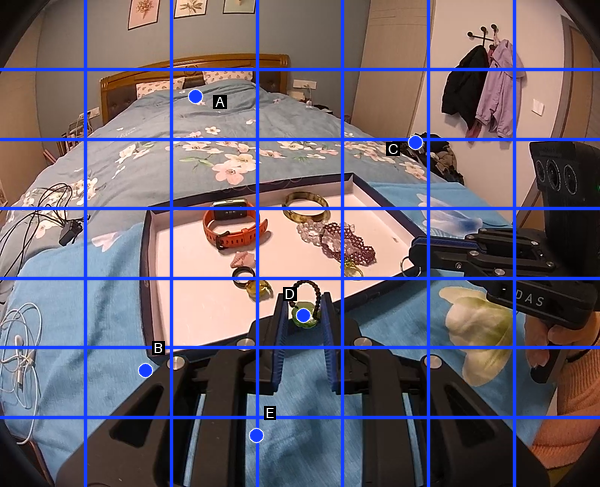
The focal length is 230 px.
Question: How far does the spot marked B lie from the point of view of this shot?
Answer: Looks like 12.7 centimeters.

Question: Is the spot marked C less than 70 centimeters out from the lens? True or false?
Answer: false

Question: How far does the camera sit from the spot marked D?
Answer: Roughly 12.4 centimeters from the viewpoint.

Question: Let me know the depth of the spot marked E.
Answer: 11.1 centimeters or so.

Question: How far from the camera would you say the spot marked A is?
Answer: I'd estimate 134.1 centimeters.

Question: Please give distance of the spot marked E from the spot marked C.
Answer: Best guess: 185.1 centimeters.

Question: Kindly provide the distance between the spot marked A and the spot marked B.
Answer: That's roughly 183.3 centimeters.

